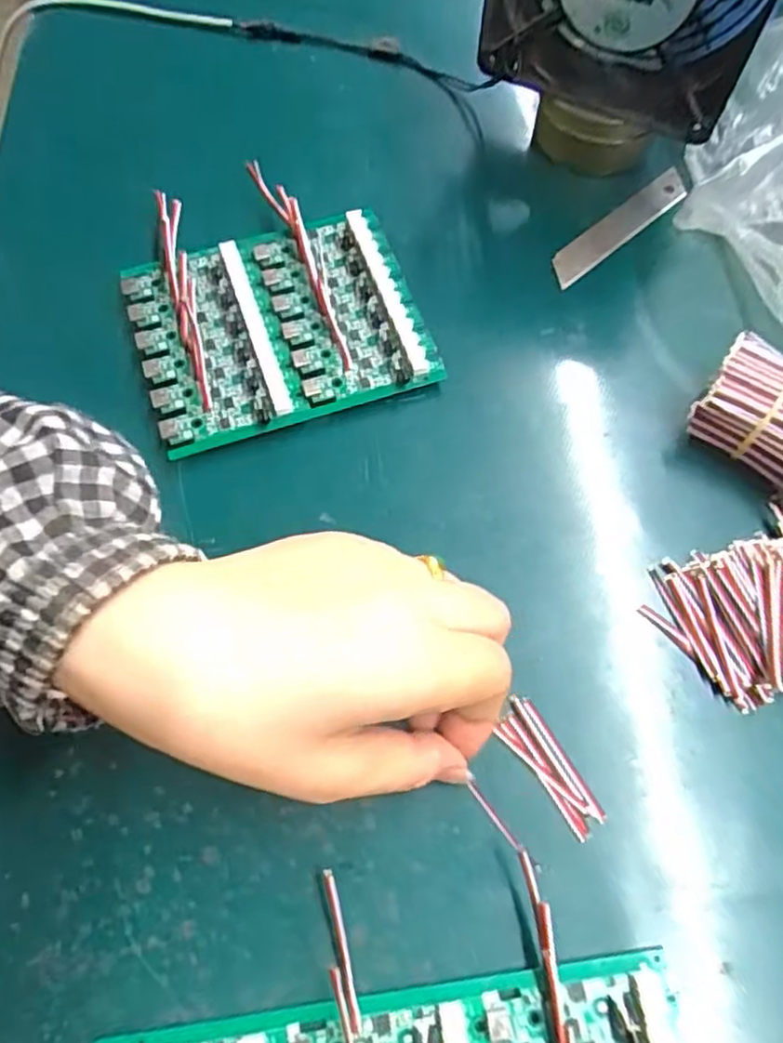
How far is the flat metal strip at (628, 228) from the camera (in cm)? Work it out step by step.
Edge pixels: (554, 275), (683, 176)
Actual size ~ 8.2 cm
Size in the image = sqrt((683 - 554)**2 + (275 - 176)**2) = 163 px
Focal length ~ 690 px
Depth = focal length * actual size / size in the image = 690 * 8.2 / 163 = 34.7 cm
